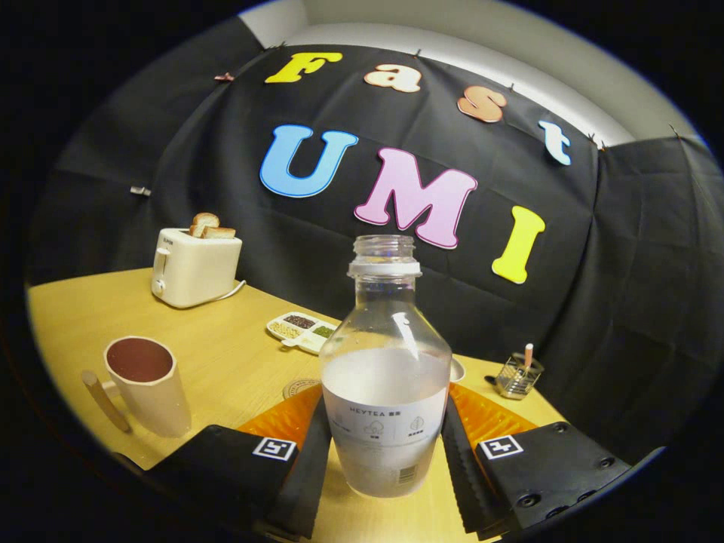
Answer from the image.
[request] From the camera's point of view, is the bottle seen at (385,377) or the divided dish seen at (301,329) farther away?
[reply] the divided dish
[request] For my depth test, please say which of point (587,338) and the toaster seen at (195,265) is the farther object.
[reply] point (587,338)
[request] Which one is more in the foreground, point (237,275) or the tabletop seen at (217,363)?
[reply] the tabletop seen at (217,363)
